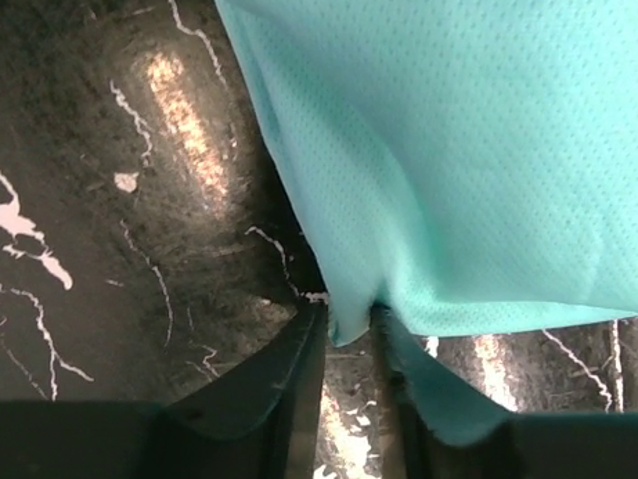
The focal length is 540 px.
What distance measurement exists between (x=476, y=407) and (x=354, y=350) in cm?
8.2

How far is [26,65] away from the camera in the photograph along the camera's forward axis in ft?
0.397

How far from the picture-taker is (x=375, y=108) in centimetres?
9.8

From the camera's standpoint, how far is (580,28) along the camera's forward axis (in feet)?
0.255

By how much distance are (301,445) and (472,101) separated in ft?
0.234

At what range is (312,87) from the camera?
0.355 ft

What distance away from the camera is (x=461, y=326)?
142 millimetres

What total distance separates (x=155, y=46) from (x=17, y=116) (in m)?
0.036

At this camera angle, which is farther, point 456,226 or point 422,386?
point 456,226

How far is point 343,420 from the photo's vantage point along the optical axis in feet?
0.557

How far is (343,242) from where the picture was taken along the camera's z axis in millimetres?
125

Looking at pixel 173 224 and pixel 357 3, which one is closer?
pixel 357 3

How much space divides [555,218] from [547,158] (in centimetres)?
1.2

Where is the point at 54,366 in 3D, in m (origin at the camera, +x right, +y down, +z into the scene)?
(-0.076, 0.036, 0.158)

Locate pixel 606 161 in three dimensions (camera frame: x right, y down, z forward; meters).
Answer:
(0.048, -0.013, 0.088)

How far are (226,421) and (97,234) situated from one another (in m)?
0.086

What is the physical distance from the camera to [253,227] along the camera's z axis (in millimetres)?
140

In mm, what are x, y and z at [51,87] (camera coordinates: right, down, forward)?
(-59, -34, 123)

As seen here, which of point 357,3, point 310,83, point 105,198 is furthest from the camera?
point 105,198

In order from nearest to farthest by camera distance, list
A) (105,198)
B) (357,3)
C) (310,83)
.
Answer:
(357,3) < (310,83) < (105,198)

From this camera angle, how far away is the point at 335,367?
6.32 inches

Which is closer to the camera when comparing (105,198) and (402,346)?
(402,346)
